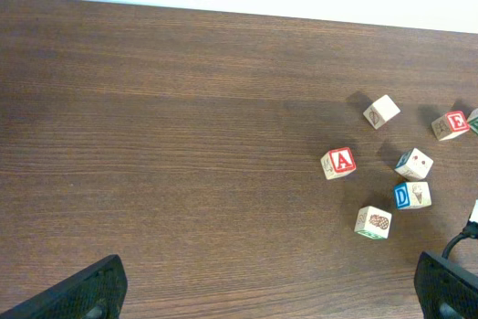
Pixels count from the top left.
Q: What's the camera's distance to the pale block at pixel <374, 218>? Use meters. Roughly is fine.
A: 0.35 meters
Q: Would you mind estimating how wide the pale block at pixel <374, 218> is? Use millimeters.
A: 38 millimeters
